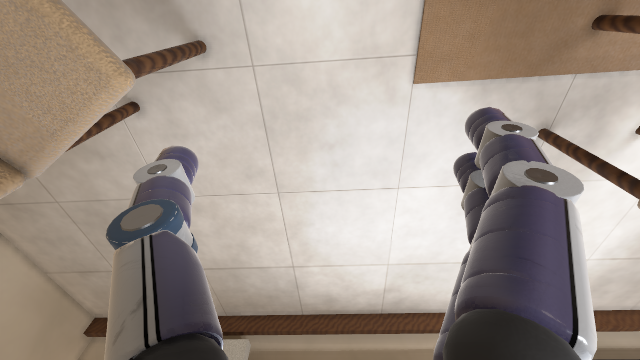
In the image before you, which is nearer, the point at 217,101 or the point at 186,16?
the point at 186,16

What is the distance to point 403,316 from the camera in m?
1.89

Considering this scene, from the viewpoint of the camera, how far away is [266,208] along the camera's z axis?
4.401 feet

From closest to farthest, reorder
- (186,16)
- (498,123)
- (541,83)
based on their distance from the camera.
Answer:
1. (498,123)
2. (186,16)
3. (541,83)

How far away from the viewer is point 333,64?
3.063 feet

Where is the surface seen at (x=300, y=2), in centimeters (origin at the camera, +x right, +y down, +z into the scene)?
(-6.4, -58.5, 82.9)

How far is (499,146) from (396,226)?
1.39 m

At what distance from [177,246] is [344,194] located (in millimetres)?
1219

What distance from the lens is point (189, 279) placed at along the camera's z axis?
0.06 meters

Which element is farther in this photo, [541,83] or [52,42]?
[541,83]

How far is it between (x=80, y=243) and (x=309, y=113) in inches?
64.41

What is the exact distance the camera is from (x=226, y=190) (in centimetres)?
127.8

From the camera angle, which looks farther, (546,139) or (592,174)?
(592,174)

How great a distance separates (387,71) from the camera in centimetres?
94.4

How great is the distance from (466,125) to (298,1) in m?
0.92

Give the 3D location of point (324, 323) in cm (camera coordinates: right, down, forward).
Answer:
(3.4, 107.7, 188.8)

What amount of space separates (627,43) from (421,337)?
194.4 cm

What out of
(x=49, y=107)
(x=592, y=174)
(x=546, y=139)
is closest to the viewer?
(x=49, y=107)

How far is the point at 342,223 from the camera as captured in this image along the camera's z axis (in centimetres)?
139.3

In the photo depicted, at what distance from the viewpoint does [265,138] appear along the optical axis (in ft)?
3.64

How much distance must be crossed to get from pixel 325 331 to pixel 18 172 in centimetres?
184.7

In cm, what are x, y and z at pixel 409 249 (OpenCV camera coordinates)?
(53.5, 41.6, 150.4)

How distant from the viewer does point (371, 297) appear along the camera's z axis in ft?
5.91
